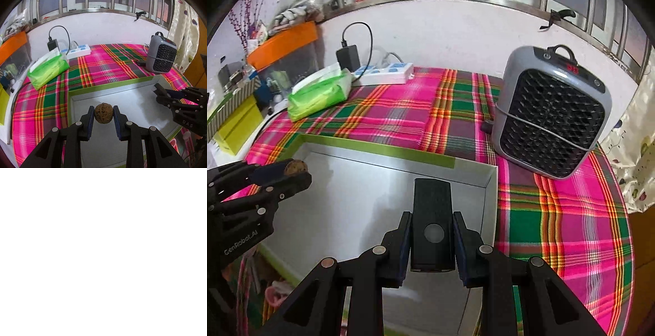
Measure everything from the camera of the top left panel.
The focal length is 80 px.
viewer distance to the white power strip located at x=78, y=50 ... 285 mm
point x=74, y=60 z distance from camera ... 280 mm
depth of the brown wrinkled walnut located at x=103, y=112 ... 104 mm
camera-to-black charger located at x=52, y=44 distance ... 230 mm
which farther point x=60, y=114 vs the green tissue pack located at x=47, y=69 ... The green tissue pack located at x=47, y=69
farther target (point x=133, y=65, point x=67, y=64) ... Point x=133, y=65
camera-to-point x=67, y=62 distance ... 223 mm
